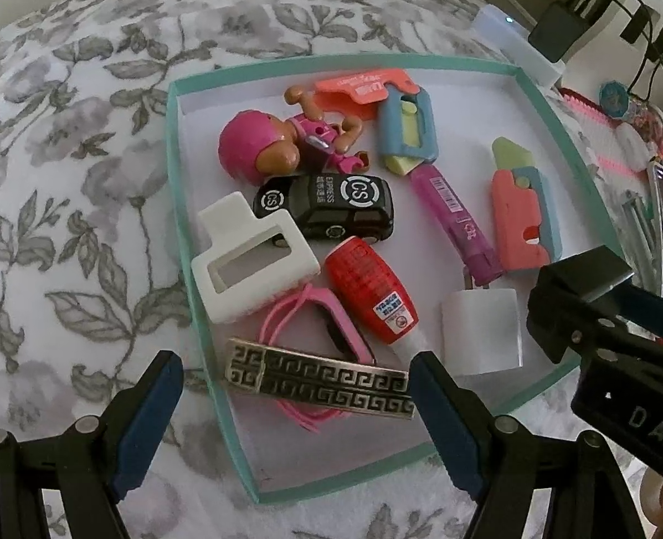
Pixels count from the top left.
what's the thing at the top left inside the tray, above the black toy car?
It's a small toy doll figure with a pink head covering and a pink outfit.

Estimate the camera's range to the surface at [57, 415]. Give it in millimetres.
130mm

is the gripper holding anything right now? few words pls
Nothing, jaws are open

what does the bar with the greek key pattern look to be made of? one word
Metal

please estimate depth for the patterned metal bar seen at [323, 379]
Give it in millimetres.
132mm

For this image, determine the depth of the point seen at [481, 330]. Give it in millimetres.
154mm

